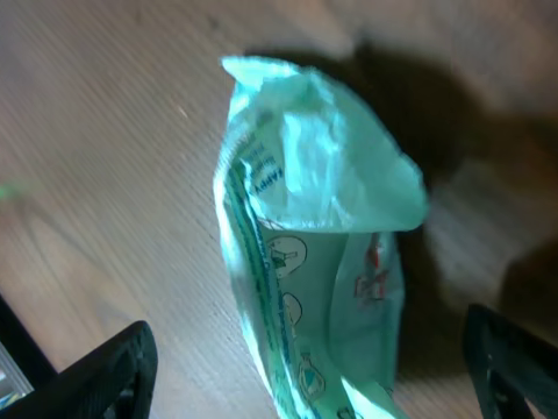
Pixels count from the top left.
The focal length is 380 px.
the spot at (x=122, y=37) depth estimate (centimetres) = 15.2
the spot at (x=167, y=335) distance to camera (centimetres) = 21.0
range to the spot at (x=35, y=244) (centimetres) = 27.6
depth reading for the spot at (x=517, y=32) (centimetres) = 7.8
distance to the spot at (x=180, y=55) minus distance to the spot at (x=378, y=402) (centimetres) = 4.2
